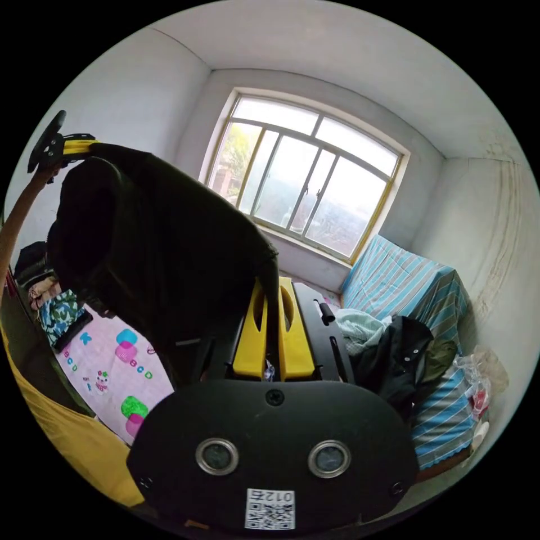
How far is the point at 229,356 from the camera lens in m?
0.063

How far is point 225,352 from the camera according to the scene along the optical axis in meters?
0.064

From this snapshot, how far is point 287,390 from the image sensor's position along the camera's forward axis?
0.046 m

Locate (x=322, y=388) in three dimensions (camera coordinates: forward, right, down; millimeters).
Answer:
(45, 18, 40)

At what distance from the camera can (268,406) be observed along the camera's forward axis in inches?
1.61

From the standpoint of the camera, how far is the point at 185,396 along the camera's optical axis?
40 millimetres

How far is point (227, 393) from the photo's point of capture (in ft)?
0.144

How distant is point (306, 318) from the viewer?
8.1 cm

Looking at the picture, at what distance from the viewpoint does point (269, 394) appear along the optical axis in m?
0.046

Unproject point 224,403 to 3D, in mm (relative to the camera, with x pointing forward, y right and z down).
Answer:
(41, -15, 43)

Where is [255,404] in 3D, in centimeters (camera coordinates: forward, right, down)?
(4.1, -0.5, 4.3)

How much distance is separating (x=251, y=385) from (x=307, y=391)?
0.020 meters

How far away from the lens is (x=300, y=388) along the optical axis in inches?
1.82
